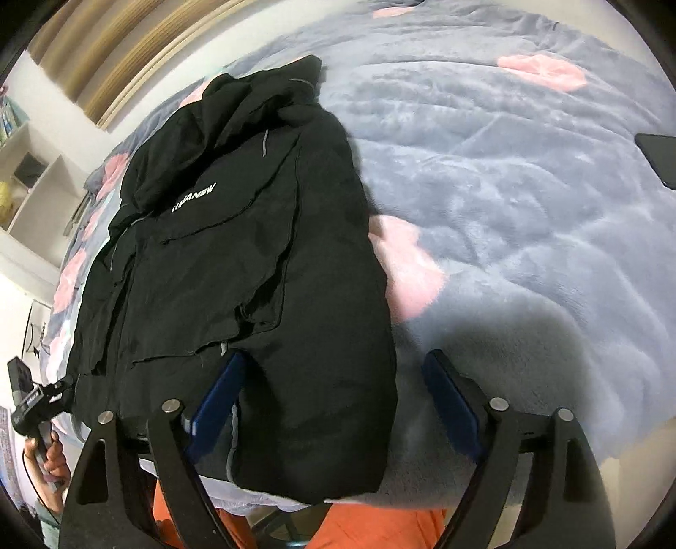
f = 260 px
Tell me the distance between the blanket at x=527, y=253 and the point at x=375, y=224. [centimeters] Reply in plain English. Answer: The straight-line distance between the blanket at x=527, y=253 and the point at x=375, y=224 is 10.0 cm.
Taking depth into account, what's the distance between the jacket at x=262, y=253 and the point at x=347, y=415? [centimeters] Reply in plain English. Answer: The distance from the jacket at x=262, y=253 to the point at x=347, y=415 is 11.5 cm.
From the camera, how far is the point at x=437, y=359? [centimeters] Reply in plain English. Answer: In this image, the depth of the point at x=437, y=359 is roughly 9.8 cm.
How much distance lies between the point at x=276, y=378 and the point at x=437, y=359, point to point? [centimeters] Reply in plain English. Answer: distance from the point at x=276, y=378 to the point at x=437, y=359 is roughly 7.7 cm
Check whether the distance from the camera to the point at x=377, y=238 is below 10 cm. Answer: Nope.
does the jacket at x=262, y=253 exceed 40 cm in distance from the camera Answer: Nope.
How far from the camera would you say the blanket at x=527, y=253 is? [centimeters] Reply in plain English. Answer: Looking through the camera, the blanket at x=527, y=253 is about 12.5 cm away.
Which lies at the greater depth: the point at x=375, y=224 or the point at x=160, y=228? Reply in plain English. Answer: As for the point at x=375, y=224 and the point at x=160, y=228, the farther away is the point at x=160, y=228.
